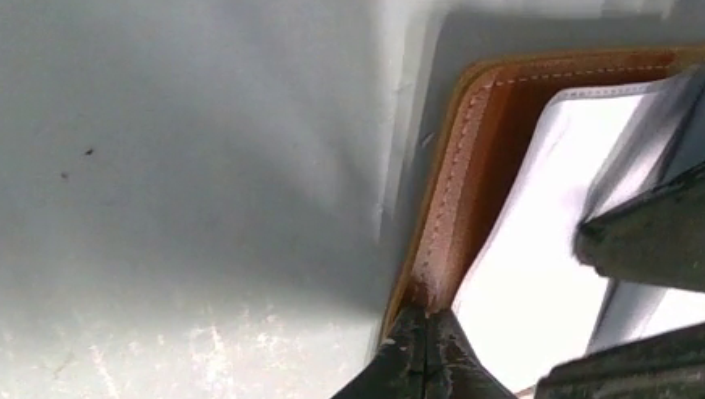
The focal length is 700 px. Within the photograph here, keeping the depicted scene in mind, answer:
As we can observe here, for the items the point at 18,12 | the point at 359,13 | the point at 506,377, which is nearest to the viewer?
the point at 18,12

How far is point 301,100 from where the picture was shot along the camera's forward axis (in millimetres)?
110

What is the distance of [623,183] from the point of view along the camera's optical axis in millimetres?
160

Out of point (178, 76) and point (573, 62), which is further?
point (573, 62)

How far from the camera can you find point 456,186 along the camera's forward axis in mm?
133

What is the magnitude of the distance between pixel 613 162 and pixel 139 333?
4.14 inches

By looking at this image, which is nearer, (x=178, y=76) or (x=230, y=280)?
(x=178, y=76)

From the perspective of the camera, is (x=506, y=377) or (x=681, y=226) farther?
(x=506, y=377)

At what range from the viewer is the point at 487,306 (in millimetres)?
160

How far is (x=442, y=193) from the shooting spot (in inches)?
5.22

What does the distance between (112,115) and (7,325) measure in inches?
1.41

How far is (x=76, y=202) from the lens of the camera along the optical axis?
101 mm

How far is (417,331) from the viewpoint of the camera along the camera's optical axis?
0.415 ft

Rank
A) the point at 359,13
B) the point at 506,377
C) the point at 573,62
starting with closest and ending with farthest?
the point at 359,13, the point at 573,62, the point at 506,377

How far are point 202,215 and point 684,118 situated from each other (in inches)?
4.48

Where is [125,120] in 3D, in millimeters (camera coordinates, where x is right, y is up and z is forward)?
(-30, 10, 98)

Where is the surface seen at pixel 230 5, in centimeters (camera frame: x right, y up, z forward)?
(-1.6, 2.6, 9.6)

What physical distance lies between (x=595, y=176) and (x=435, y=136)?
0.047 meters

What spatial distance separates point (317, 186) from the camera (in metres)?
0.120

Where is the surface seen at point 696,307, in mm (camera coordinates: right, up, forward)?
(100, -31, 190)

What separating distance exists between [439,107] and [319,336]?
52 millimetres

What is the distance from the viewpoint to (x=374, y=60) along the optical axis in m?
0.112

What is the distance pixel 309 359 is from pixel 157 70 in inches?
2.79
